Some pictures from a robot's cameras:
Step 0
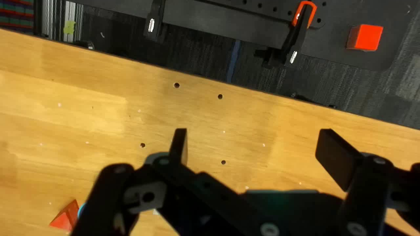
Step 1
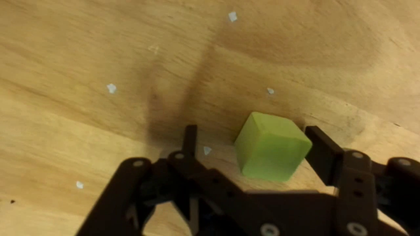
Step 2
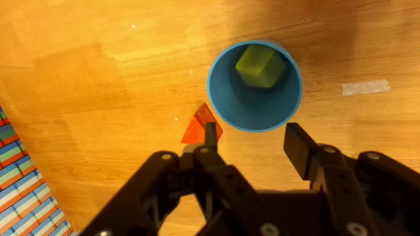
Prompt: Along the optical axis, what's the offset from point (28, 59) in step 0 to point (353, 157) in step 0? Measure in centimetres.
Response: -28.5

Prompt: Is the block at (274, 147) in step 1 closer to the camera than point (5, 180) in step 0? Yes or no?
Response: Yes

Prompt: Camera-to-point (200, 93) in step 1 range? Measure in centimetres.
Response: 15.0

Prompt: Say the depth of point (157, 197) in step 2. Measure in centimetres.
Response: 9.8

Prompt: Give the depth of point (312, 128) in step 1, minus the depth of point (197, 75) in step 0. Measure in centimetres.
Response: -27.0

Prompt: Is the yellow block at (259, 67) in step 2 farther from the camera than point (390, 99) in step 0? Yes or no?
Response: No

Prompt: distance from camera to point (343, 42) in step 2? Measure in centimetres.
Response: 23.1

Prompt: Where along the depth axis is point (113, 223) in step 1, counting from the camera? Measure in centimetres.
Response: 7.8

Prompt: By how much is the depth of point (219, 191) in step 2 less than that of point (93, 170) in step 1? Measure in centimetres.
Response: 7.7

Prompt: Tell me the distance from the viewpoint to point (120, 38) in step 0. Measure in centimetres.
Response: 114.0

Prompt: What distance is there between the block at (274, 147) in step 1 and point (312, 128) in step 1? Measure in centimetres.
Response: 3.9

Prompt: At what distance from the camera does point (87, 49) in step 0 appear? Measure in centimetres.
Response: 41.1

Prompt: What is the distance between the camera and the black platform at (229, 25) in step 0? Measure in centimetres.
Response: 44.0

